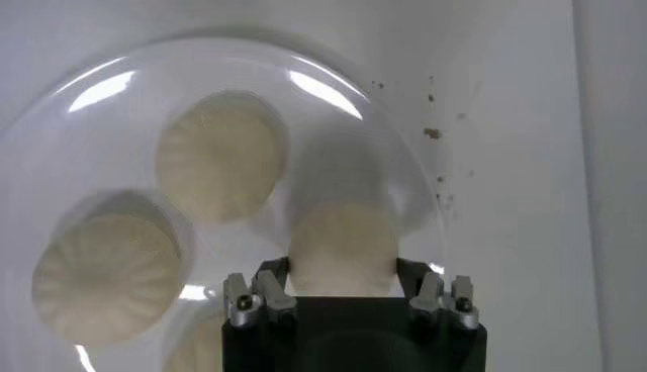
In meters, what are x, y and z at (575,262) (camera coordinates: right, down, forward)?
(0.234, 0.070, 0.309)

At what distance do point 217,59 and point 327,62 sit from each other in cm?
8.6

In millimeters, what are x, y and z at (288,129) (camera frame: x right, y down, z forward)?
(-30, -44, 254)

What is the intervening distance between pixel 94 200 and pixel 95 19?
0.435ft

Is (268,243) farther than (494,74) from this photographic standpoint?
No

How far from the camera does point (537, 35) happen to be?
308 mm

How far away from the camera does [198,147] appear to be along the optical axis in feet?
0.77

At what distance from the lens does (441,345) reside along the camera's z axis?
0.442 ft

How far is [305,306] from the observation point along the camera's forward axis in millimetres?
158

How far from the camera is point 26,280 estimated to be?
22.1 cm

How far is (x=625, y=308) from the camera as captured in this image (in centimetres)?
29.2

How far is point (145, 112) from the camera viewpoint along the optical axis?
23.3 cm

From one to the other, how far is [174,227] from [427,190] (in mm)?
199

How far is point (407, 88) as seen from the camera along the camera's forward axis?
0.927 ft

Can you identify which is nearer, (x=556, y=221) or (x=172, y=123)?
(x=172, y=123)

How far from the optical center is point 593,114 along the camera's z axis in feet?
1.00

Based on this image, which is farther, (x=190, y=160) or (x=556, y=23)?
(x=556, y=23)

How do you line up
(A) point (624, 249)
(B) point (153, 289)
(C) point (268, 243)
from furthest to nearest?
(A) point (624, 249)
(C) point (268, 243)
(B) point (153, 289)

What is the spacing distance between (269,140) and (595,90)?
30.4 centimetres

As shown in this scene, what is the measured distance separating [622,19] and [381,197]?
25.9 cm

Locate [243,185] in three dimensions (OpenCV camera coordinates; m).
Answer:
(-0.061, -0.001, 0.241)

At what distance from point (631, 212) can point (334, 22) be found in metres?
0.30

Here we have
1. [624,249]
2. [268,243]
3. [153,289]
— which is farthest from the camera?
[624,249]
